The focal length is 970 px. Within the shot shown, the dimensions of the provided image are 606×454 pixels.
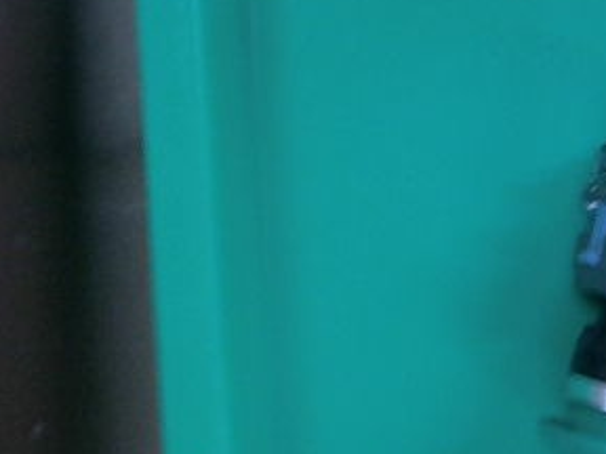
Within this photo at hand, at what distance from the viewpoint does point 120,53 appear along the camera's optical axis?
0.245 m

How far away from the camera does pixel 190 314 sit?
0.223 metres

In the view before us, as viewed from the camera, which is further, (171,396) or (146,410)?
(146,410)

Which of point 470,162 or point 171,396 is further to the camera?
point 470,162

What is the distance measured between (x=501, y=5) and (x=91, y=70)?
0.104m

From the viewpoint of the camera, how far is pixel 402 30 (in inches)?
9.59

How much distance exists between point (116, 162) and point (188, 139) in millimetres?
33

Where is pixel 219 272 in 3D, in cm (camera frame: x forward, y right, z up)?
(22.2, -1.8, -1.0)

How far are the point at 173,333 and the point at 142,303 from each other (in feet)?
0.094

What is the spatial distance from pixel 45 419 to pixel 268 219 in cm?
7.0

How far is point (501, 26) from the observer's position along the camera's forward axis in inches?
9.60

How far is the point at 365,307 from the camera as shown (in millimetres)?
248

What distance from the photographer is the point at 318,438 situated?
0.819 feet

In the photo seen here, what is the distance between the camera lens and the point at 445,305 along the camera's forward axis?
248 millimetres

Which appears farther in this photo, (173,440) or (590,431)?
(590,431)

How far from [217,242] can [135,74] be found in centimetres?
5.2

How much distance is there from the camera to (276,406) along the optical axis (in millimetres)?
247

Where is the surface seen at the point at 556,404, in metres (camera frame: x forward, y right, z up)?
(0.250, 0.065, -0.046)

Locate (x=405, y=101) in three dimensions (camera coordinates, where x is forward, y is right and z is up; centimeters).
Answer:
(24.5, 2.6, 3.2)

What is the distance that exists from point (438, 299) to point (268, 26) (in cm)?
8.1

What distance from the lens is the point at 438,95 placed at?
24.5 centimetres
